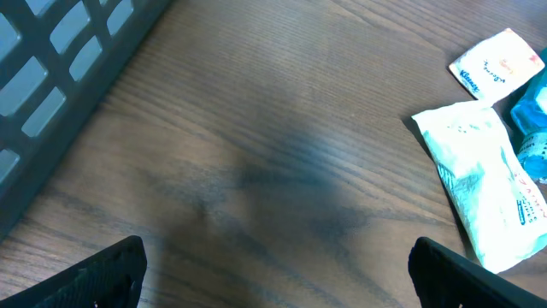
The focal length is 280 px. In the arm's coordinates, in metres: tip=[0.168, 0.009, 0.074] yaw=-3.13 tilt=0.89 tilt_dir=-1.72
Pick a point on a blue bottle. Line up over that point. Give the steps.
Blue bottle: pixel (528, 111)
Spot straight below the gripper: (245, 262)
Gap right in the image ~ 0.244 m
Gap up in the image ~ 0.128 m
Image right, in the arm's axes = (cos(yaw), sin(yaw)) = (cos(-3.13), sin(-3.13)) = (-1.000, -0.012)
Image up, in the arm's axes = (-sin(yaw), cos(yaw)) = (0.012, -1.000)
Move = gap right * image right + gap up * image up = 0.244 * (-1.000, -0.012) + 0.128 * (0.012, -1.000) = (-0.242, -0.131) m
New position = tip + move = (0.168, 0.009) + (-0.242, -0.131) = (-0.074, -0.122) m
Distance to move = sqrt((-0.242)**2 + (-0.131)**2) = 0.275 m
Lined up to begin with (within 0.02 m)? 0.275 >= 0.02, so no
